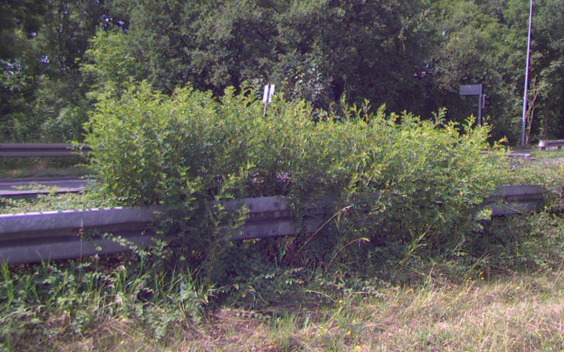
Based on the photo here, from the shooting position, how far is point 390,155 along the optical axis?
15.4 ft

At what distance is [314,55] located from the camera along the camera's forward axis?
71.4 ft

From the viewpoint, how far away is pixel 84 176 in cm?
372

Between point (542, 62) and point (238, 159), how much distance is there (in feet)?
119

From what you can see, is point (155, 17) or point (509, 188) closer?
point (509, 188)

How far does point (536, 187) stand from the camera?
5.89 m

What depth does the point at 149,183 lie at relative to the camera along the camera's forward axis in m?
3.51

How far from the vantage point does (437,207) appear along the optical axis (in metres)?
4.74

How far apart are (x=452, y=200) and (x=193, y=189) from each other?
7.46 feet

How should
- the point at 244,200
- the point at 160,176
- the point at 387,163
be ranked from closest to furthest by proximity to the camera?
1. the point at 160,176
2. the point at 244,200
3. the point at 387,163

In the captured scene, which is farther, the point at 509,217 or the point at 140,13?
the point at 140,13

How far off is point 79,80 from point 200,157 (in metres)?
32.6

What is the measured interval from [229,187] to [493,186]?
2.94 meters

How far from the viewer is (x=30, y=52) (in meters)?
32.2

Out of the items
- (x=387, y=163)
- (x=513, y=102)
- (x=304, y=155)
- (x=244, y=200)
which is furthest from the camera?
(x=513, y=102)

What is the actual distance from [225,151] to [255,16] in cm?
1966

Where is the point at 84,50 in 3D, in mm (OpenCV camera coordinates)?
(-11676, -7095, 31383)

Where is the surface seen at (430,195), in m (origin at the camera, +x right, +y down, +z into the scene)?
(1.26, 0.15, 4.70)

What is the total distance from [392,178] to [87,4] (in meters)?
38.8

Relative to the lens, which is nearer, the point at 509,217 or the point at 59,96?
the point at 509,217

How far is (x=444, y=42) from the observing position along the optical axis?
92.7ft

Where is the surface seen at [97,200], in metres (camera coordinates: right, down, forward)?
(-1.23, 0.15, 3.62)

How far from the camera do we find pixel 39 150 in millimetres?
13419
